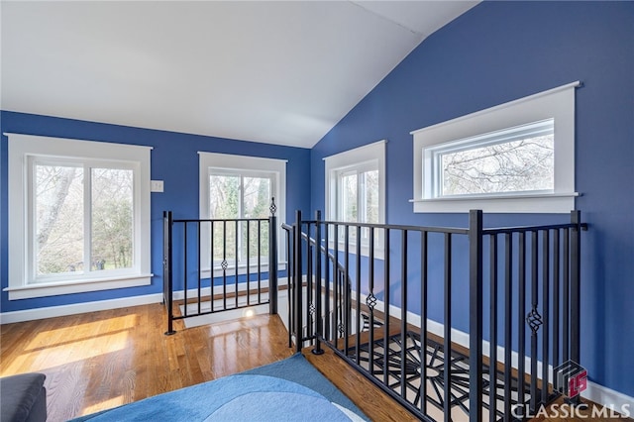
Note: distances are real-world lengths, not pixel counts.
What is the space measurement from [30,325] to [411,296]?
3530 mm

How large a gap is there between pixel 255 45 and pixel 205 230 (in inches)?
86.3

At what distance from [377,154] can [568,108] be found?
156cm

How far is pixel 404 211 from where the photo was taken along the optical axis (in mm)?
2730

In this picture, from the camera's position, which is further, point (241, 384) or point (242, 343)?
point (242, 343)

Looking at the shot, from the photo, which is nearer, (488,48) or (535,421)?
(535,421)

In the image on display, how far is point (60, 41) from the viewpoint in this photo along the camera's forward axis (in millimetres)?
2018

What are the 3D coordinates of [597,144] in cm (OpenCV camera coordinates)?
(154, -37, 156)

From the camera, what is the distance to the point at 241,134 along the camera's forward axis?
3586 millimetres

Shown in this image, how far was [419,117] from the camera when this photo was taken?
101 inches

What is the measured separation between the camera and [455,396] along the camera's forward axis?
1.67 metres

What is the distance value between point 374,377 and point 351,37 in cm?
245

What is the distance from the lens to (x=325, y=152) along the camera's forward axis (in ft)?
12.7

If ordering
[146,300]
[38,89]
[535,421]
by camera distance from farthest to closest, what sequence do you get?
[146,300]
[38,89]
[535,421]

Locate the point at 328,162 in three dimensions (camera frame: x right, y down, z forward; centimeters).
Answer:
(15, -63, 375)

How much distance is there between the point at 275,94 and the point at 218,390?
257cm

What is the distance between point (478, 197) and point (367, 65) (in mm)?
1584

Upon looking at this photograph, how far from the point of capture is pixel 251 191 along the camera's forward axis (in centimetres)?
385

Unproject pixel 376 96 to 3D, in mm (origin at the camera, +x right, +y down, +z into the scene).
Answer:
(633, -1209, 3006)

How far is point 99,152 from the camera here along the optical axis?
2.97m

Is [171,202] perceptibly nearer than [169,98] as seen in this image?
No

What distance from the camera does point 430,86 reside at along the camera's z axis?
8.13ft

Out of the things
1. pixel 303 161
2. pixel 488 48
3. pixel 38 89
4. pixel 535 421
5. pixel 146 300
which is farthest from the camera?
pixel 303 161
